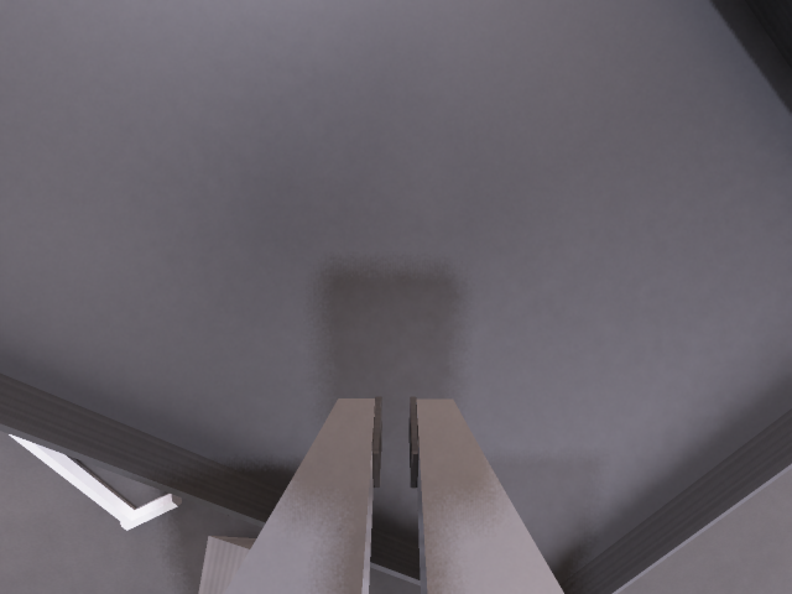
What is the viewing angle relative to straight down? 30 degrees.
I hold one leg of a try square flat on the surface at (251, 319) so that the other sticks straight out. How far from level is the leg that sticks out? 90 degrees.
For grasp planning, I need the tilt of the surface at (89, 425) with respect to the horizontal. 90 degrees.
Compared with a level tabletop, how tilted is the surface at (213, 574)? 17 degrees.
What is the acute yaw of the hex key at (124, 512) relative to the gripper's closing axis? 64 degrees.
